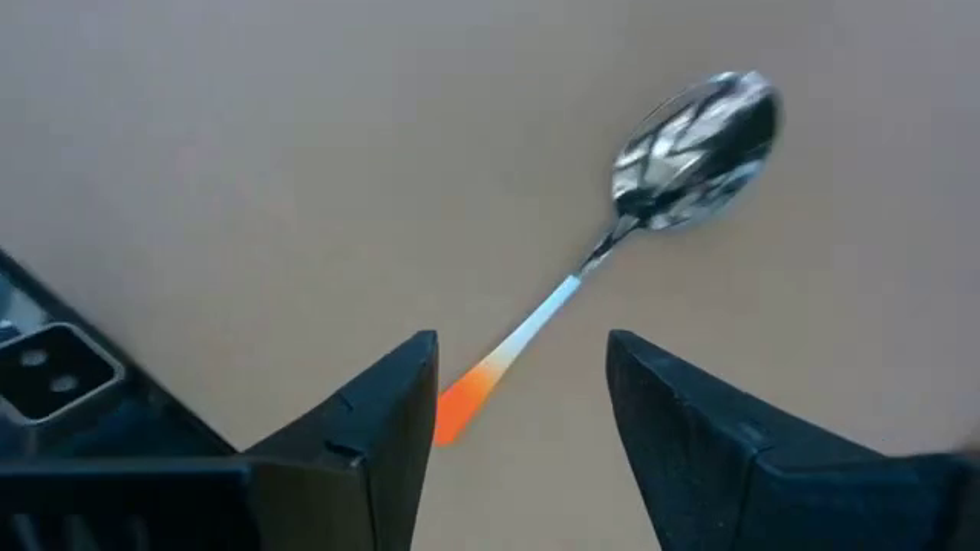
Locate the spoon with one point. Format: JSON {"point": [643, 199]}
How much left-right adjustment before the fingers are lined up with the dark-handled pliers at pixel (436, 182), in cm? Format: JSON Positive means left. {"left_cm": null}
